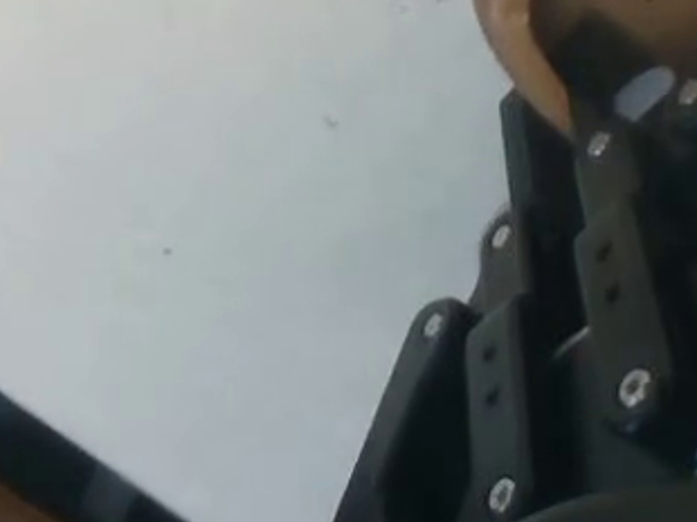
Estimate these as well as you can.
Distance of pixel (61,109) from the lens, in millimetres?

463

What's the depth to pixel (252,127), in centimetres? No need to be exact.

44

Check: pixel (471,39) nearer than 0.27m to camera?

no

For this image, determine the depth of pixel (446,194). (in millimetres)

433

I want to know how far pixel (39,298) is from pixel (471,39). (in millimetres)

261

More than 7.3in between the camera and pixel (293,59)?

yes

